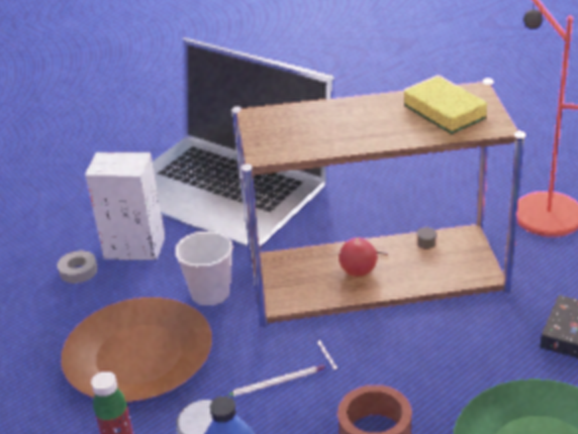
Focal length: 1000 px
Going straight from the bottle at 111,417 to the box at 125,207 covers 0.44 m.
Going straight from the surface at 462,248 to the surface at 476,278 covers 0.08 m.
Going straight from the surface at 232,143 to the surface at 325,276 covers 0.43 m.
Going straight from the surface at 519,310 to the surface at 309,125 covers 0.44 m.
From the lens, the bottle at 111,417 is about 1.33 m away.
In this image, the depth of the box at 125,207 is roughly 1.66 m.
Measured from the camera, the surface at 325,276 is 1.64 m away.
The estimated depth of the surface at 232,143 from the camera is 1.95 m.
